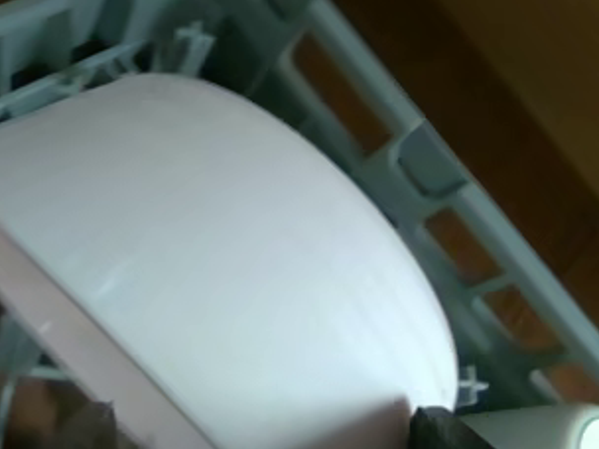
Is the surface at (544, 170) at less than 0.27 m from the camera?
No
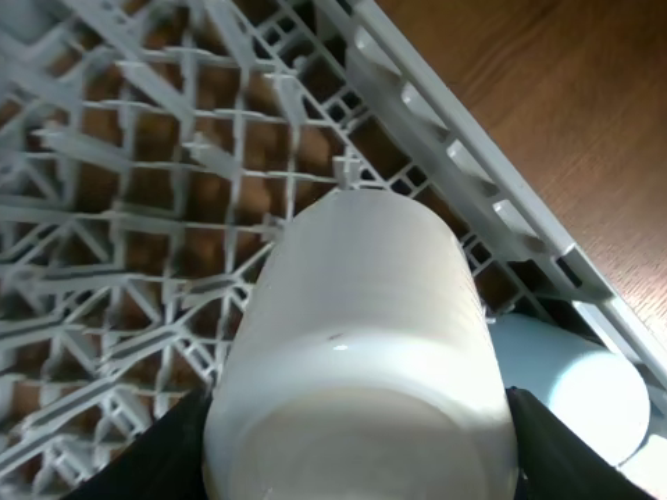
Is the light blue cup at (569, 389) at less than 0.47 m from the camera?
Yes
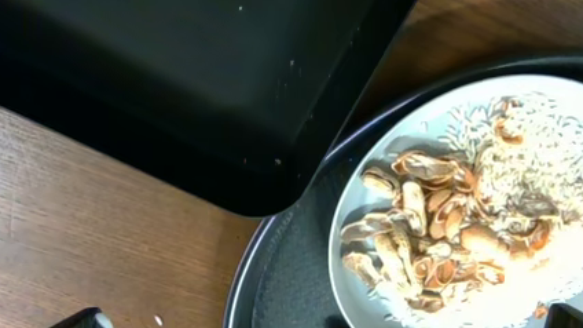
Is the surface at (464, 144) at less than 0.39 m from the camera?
Yes
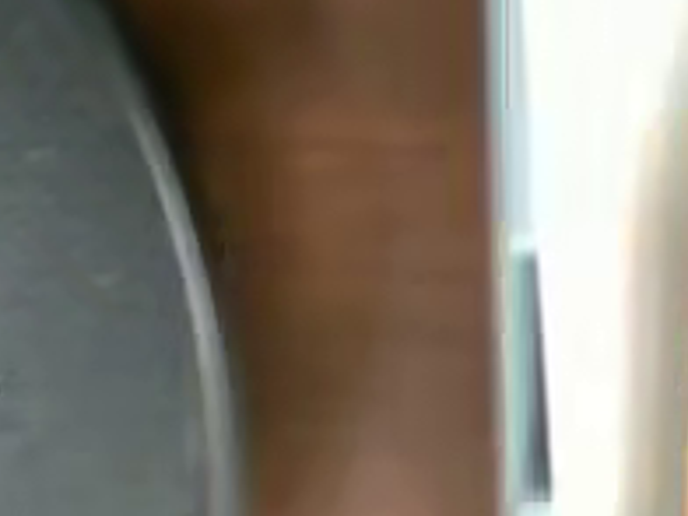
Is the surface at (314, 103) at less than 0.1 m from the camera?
No
